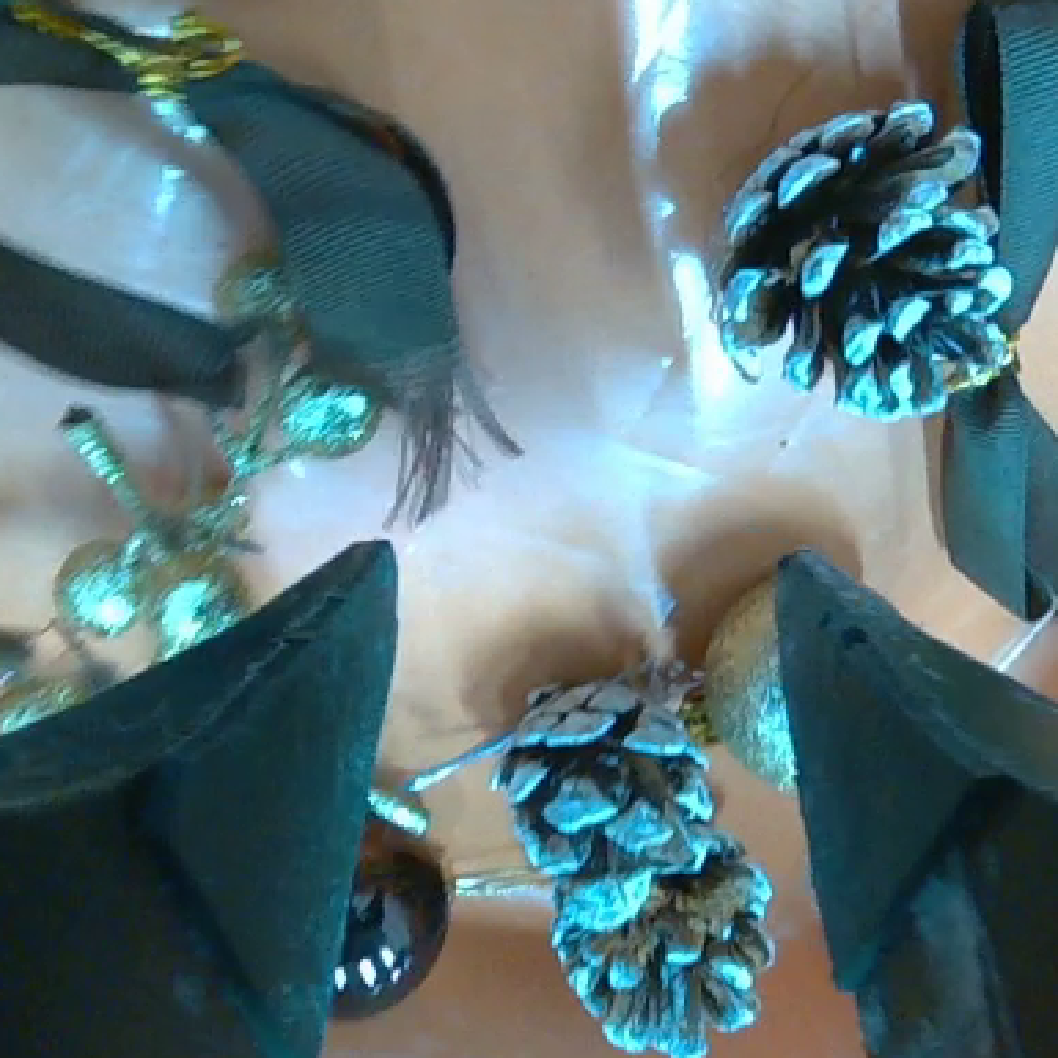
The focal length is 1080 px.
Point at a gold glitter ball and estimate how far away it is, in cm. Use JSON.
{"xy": [740, 688], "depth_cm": 17.8}
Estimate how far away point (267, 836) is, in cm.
9.5
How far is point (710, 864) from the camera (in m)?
0.207
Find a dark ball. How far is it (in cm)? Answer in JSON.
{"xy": [399, 919], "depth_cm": 19.4}
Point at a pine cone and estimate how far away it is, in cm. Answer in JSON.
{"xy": [850, 254], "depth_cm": 13.3}
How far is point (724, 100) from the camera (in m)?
0.150
